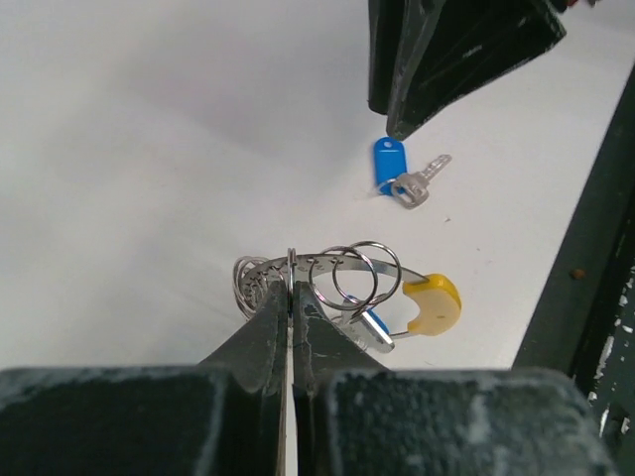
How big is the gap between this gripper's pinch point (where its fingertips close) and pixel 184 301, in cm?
14.5

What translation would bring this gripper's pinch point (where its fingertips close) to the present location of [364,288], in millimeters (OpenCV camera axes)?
(39, 13, 121)

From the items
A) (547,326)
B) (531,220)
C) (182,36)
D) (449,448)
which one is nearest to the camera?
(449,448)

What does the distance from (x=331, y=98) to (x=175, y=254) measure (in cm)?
16.9

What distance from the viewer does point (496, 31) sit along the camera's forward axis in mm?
173

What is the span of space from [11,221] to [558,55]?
438mm

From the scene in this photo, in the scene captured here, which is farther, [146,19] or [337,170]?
[146,19]

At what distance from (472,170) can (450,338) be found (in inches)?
4.76

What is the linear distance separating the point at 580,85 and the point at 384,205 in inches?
7.25

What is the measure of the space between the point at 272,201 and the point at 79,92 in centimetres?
20.3

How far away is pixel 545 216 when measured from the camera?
0.29 meters

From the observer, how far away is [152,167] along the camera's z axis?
1.037 feet

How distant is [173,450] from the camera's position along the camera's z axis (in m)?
0.03

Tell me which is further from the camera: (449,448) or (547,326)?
(547,326)

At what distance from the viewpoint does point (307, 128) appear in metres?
0.33

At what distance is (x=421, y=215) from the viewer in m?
0.29

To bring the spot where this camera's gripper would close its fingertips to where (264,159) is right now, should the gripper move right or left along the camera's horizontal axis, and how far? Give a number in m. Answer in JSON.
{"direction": "left", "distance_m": 0.030}

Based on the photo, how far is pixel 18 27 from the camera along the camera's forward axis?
391 mm

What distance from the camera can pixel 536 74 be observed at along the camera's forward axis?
0.34m

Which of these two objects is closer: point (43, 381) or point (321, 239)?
point (43, 381)

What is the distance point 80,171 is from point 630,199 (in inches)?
15.53

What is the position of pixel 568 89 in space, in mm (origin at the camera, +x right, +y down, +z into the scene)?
(189, -112, 331)

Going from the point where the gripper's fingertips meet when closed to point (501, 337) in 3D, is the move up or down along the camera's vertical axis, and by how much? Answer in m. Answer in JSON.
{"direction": "down", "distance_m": 0.040}

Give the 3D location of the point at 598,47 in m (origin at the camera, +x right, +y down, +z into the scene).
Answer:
(0.222, -0.151, 0.348)

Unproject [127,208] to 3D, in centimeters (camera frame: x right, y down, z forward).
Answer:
(-13.7, -2.1, 30.2)

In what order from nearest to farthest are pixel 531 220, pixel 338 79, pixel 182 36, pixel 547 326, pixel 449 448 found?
pixel 449 448, pixel 547 326, pixel 531 220, pixel 338 79, pixel 182 36

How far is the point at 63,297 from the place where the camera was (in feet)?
0.90
